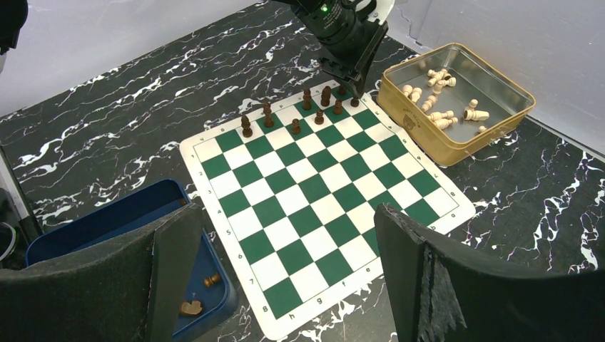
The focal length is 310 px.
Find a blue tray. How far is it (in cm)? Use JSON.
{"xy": [145, 206], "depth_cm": 41.8}
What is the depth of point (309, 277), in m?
0.388
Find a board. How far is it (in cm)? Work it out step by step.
Position in the image: (292, 188)
Opposite edges: (223, 245), (405, 131)
Size in pixels = √((405 - 223)² + (245 - 131)²) = 215 px
True size ≈ 33.5 cm
Distance from the camera = focal length × true size / size in pixels = 310 × 33.5 / 215 = 48.3 cm
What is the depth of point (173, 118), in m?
0.534
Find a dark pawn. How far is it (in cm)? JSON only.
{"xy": [320, 112], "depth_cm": 50.6}
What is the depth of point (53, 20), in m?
0.536
